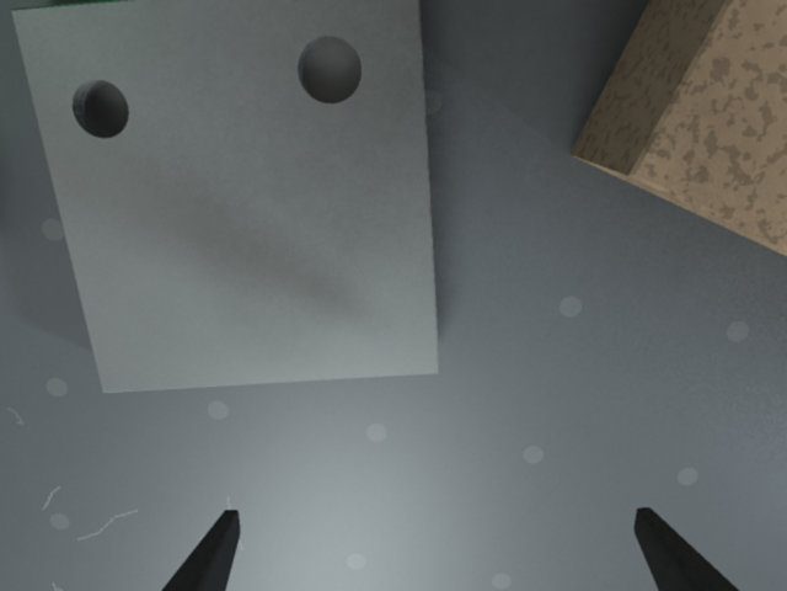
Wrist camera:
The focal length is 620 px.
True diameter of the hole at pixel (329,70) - 15 mm
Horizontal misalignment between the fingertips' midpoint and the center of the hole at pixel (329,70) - 101 mm
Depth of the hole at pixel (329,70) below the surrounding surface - 7 mm
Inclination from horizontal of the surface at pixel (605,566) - 0 degrees
